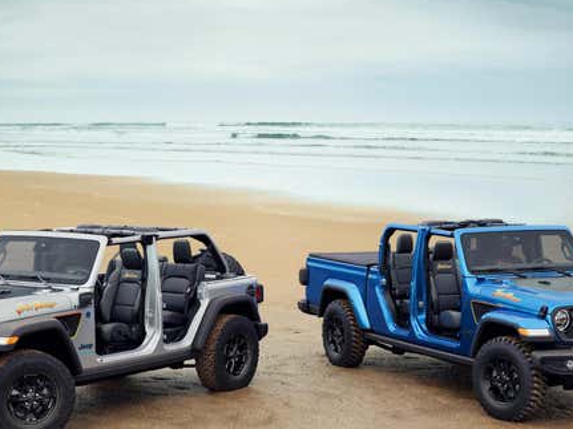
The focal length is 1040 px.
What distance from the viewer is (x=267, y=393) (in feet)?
33.9

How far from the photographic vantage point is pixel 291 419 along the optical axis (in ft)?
30.7

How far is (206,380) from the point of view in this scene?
1025 centimetres

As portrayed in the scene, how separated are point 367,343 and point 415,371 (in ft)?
2.03

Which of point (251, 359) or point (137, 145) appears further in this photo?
point (137, 145)

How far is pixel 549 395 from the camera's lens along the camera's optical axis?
10.5 meters

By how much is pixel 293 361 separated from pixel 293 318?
309 cm

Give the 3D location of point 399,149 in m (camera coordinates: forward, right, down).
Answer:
(56.81, 6.15, -3.55)

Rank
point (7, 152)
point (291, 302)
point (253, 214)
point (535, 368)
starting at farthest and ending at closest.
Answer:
1. point (7, 152)
2. point (253, 214)
3. point (291, 302)
4. point (535, 368)

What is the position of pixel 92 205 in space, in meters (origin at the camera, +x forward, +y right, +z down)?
(28.14, -5.26, -0.25)

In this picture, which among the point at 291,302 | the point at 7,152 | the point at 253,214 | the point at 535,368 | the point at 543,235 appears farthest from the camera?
the point at 7,152

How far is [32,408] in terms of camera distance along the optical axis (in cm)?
837

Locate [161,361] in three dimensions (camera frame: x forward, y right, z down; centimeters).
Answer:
(974, -117, 138)

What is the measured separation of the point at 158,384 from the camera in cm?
1075

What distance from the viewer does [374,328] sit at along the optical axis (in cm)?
1143

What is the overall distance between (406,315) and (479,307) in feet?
4.80

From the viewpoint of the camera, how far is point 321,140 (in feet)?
227

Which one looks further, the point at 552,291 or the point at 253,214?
the point at 253,214

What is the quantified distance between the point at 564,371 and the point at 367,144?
54.1 m

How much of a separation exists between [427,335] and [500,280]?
1.03 meters

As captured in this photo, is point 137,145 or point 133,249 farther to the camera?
point 137,145

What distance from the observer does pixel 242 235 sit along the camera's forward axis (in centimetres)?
2272

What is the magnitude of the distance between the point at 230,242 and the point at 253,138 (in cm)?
5182
